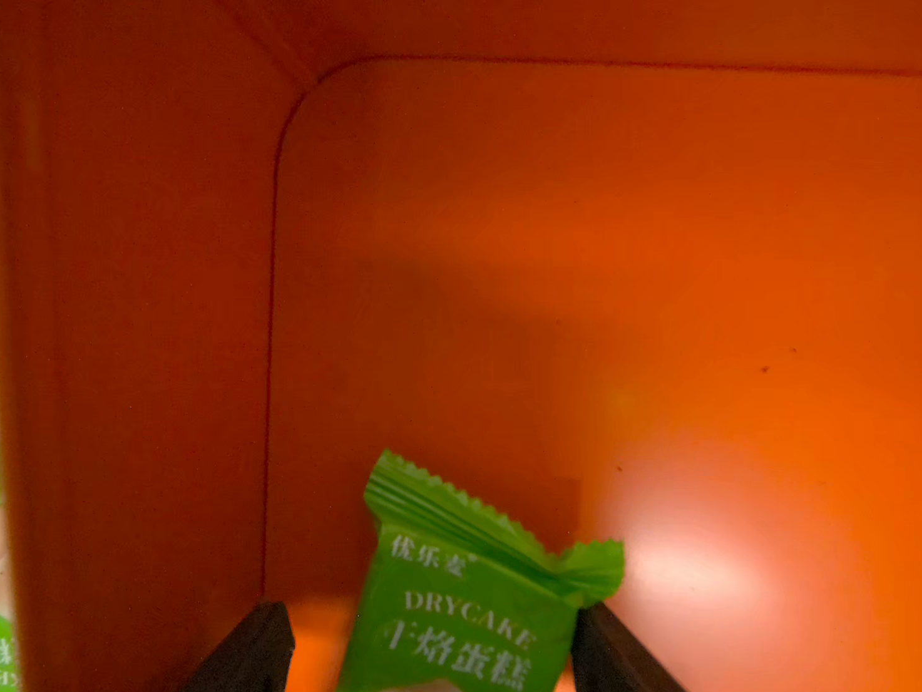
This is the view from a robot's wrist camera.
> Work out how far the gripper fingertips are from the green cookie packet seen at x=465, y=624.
1.8 centimeters
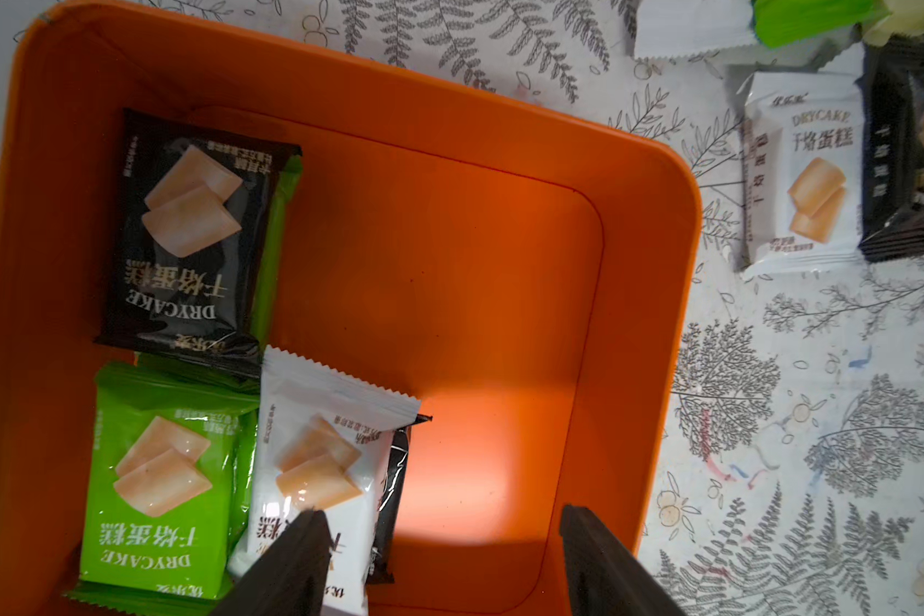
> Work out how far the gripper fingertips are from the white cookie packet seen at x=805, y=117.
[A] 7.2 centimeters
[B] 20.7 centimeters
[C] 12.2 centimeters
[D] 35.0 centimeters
B
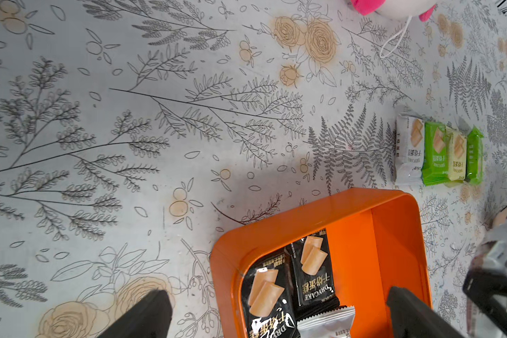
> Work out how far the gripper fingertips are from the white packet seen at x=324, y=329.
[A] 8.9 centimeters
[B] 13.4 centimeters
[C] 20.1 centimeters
B
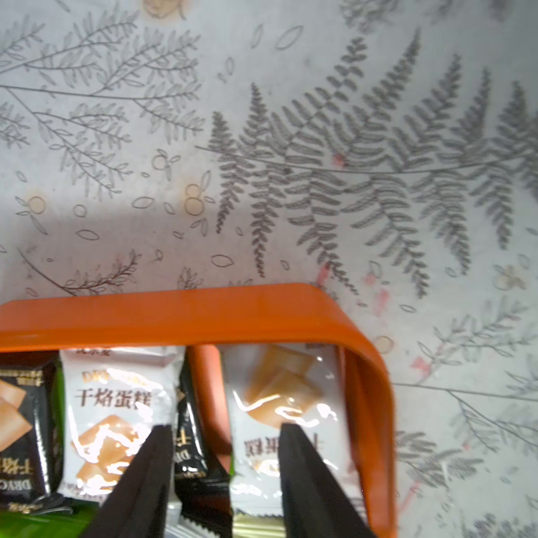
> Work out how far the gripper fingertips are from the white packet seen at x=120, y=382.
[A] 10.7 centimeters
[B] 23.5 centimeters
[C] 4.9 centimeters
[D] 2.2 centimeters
C
